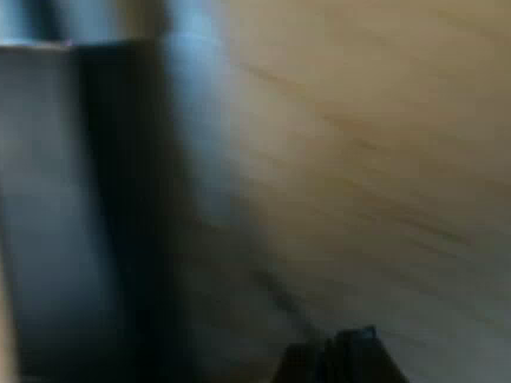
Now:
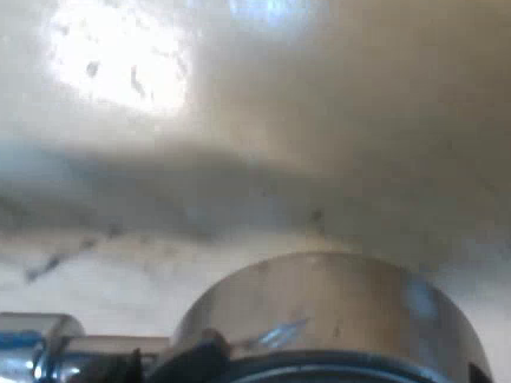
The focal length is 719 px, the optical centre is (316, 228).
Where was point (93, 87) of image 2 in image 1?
out of view
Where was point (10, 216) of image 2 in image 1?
out of view
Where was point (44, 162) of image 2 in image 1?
out of view
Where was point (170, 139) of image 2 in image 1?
out of view
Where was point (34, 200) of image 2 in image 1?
out of view
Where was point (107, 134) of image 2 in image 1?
out of view
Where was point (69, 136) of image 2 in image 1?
out of view
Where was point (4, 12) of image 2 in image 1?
out of view
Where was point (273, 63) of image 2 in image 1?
out of view
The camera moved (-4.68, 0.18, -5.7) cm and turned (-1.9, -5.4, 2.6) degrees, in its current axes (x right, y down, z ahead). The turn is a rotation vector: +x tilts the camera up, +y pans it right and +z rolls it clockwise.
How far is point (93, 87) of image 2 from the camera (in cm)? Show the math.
In image 1: out of view, so can't triangulate
Depth ≈ 16.9 cm
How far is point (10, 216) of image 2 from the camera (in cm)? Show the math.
In image 1: out of view, so can't triangulate
Depth ≈ 18.7 cm
